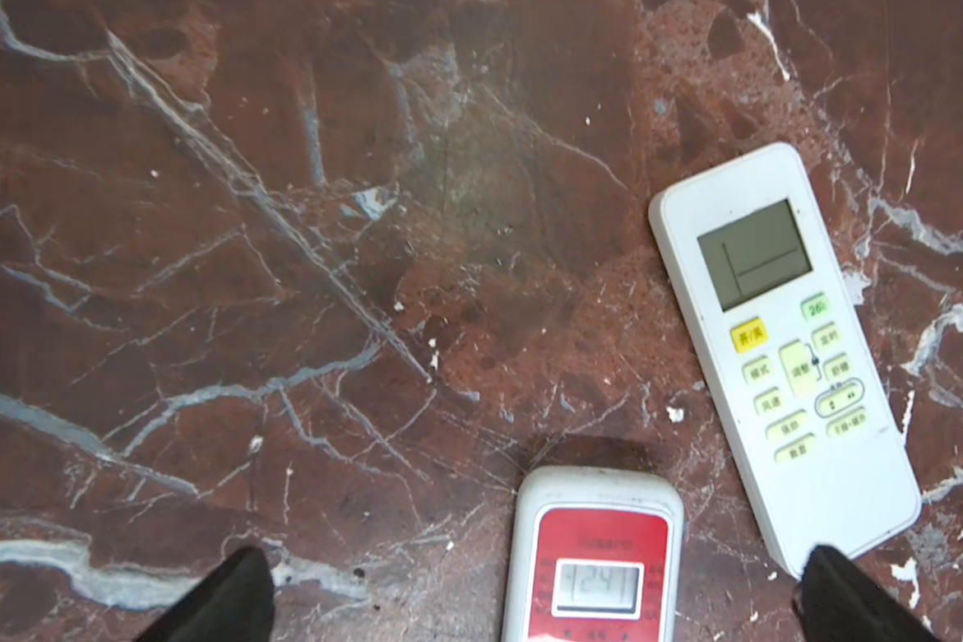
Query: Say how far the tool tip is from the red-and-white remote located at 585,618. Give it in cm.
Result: Looks like 9.5 centimeters.
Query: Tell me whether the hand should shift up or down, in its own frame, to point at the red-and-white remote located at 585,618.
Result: Move down.
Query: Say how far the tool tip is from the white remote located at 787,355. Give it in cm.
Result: Looks like 12.5 centimeters.
